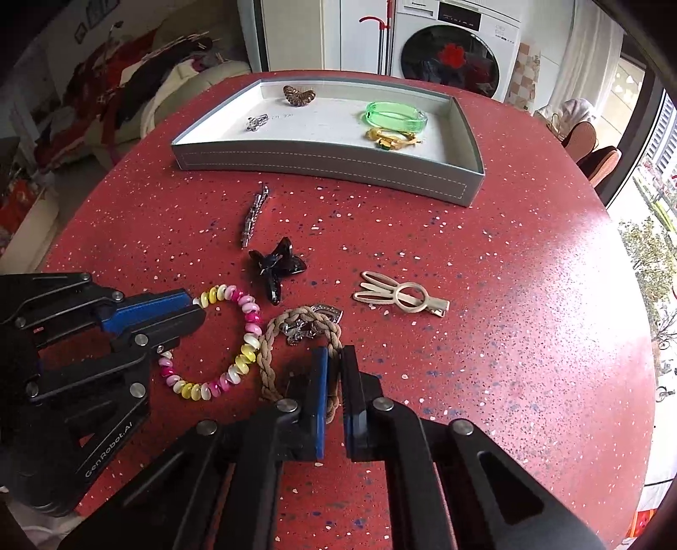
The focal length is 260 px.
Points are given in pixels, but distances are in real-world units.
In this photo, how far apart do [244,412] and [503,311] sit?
0.17m

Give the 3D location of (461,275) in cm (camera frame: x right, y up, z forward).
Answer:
(8.7, 0.9, 15.9)

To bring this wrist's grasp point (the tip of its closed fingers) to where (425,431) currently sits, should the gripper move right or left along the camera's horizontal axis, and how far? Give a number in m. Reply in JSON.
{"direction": "right", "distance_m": 0.027}

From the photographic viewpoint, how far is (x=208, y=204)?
0.20 metres

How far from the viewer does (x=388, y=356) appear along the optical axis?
13.5cm

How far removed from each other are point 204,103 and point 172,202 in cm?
32.3

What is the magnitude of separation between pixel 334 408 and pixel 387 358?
39 mm

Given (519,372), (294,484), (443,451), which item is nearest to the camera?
(443,451)

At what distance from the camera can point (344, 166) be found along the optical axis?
0.624ft

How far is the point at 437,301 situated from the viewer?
13.9 cm

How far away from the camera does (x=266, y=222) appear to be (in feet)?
0.60

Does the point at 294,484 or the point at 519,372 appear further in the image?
the point at 519,372

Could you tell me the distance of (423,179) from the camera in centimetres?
18.0

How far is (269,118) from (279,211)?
6.98 inches

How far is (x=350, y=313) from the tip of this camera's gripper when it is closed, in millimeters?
30

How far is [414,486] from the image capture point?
0.04 metres

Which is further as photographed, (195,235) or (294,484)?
(195,235)

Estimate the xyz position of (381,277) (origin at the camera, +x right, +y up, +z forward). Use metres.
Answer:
(0.030, 0.007, 0.155)

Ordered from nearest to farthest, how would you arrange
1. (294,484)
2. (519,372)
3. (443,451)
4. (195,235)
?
1. (443,451)
2. (294,484)
3. (519,372)
4. (195,235)

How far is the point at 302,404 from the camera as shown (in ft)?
0.25

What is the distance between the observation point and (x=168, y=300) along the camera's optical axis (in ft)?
0.42

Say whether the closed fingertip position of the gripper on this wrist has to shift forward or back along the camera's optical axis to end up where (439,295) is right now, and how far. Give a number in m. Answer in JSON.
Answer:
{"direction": "forward", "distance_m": 0.023}

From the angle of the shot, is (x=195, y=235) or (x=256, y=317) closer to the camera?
(x=256, y=317)

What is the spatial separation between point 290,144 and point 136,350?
17.6 centimetres

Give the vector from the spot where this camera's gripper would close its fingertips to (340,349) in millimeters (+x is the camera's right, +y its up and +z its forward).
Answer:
(3, 7, -5)

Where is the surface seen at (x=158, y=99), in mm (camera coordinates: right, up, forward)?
(-718, 789, 681)

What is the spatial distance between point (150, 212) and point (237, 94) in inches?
8.11
